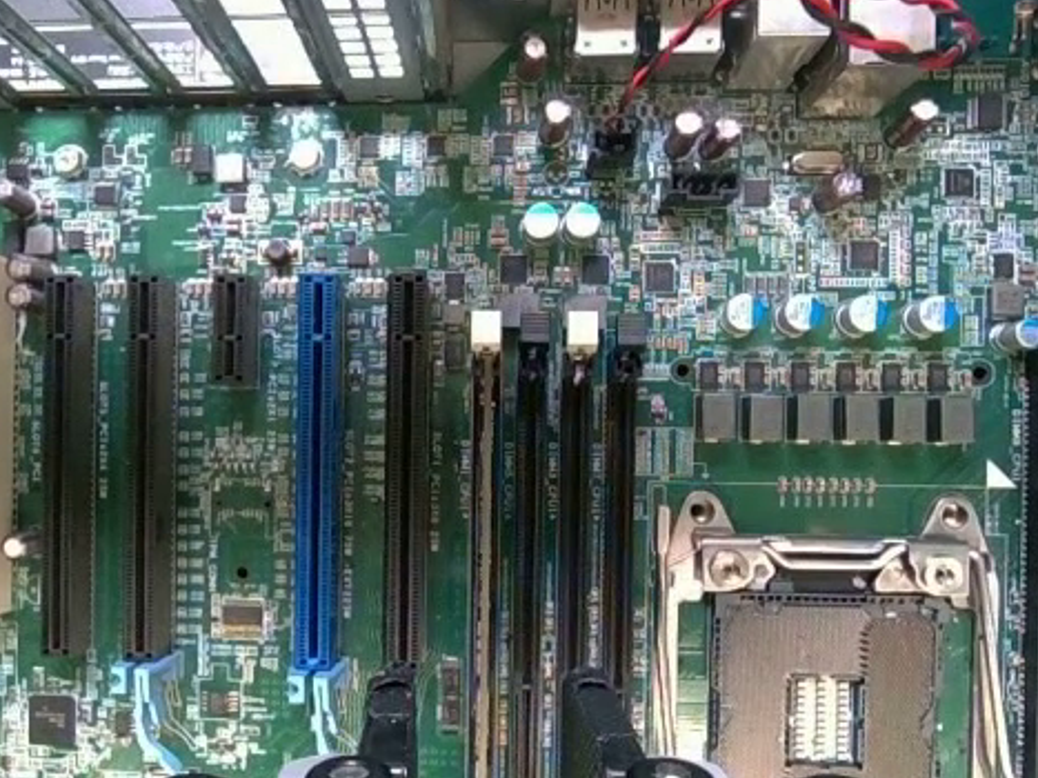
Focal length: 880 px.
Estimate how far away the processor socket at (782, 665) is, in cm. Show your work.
Actual size ≈ 7.6 cm
Edge pixels: (651, 663), (1002, 669)
Size in pixels = sqrt((1002 - 651)^2 + (669 - 663)^2) = 351 px
Depth = focal length * actual size / size in pixels = 880 * 7.6 / 351 = 19.1 cm
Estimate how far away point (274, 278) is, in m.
0.209
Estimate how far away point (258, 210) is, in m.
0.209
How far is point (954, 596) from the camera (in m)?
0.194
